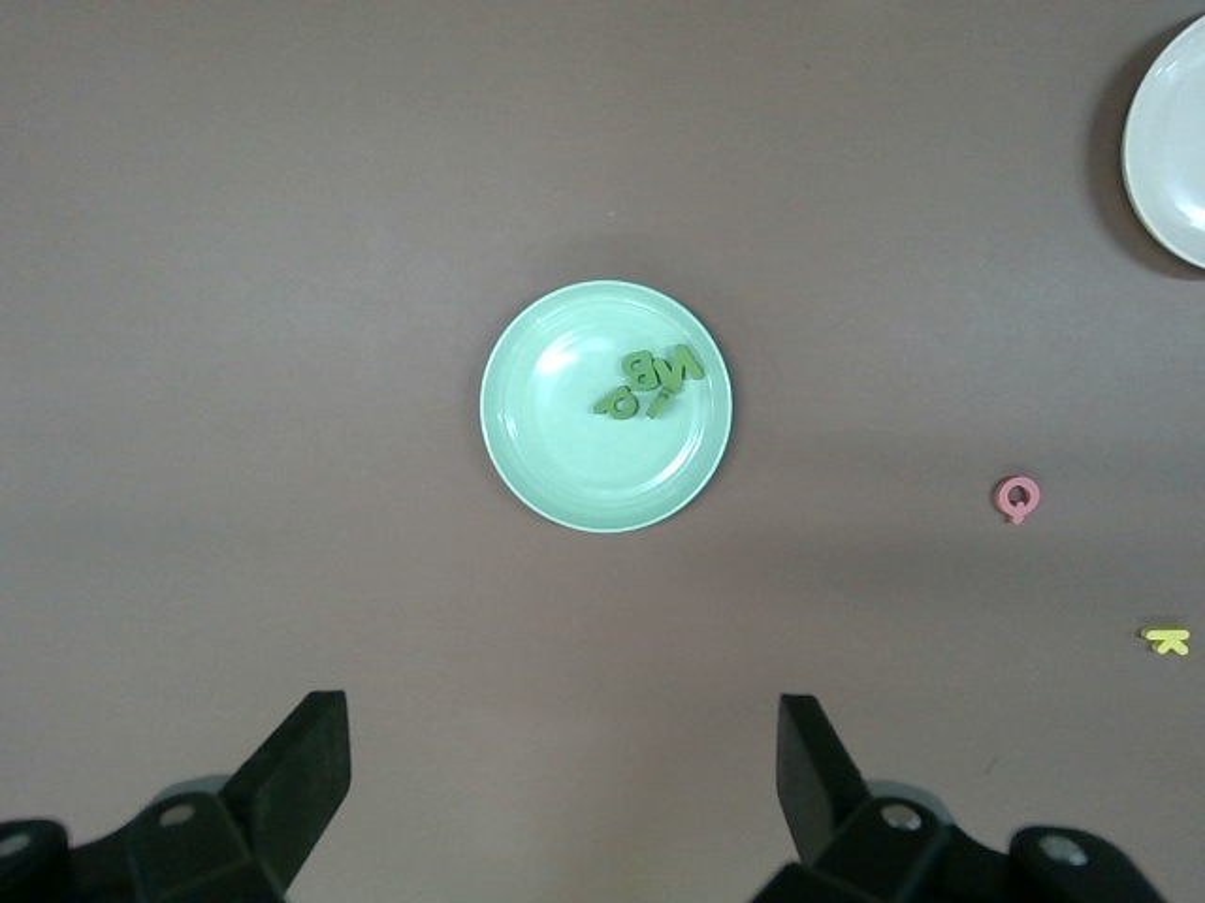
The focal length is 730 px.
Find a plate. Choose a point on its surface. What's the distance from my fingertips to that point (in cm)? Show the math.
Where the fingertips would meet: pixel (562, 735), depth: about 16.4 cm
Plate: pixel (595, 471), depth: about 60.5 cm
Ahead = object depth - fingertip depth = 60.5 - 16.4 = 44.1 cm
Right of the fingertips: about 0.0 cm
Down from the fingertips: about -5.3 cm
Distance = sqrt(ahead^2 + right^2 + down^2) = sqrt(44.1^2 + 0.0^2 + (-5.3)^2) = 44.4 cm
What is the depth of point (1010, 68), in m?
0.559
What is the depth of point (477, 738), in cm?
64.4
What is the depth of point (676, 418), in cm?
59.4
